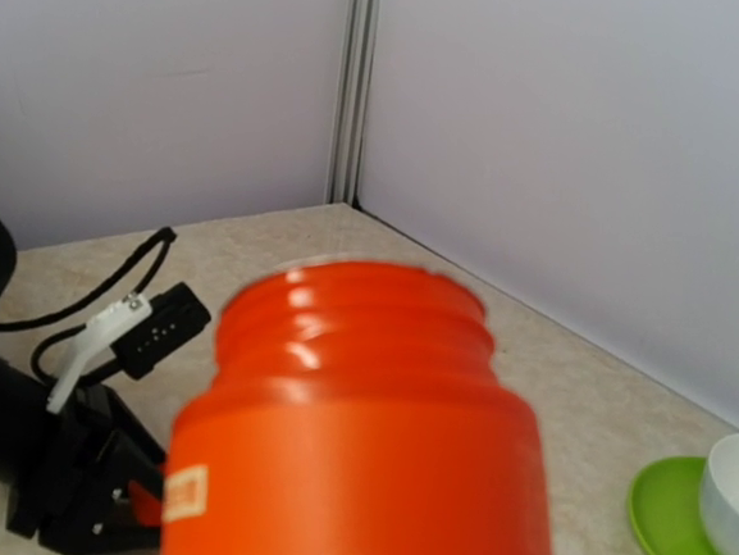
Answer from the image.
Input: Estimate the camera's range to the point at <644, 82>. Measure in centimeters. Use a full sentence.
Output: Looking through the camera, the point at <644, 82> is about 58.3 centimeters away.
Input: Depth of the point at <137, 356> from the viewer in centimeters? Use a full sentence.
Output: By my estimate, the point at <137, 356> is 31.9 centimeters from the camera.
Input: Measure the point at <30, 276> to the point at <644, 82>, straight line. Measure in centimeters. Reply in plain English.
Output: Straight-line distance, the point at <30, 276> to the point at <644, 82>: 63.3 centimeters.
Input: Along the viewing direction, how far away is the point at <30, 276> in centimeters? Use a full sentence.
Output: The depth of the point at <30, 276> is 61.4 centimeters.
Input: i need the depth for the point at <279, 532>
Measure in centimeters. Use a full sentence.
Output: The distance from the camera to the point at <279, 532> is 6.1 centimeters.
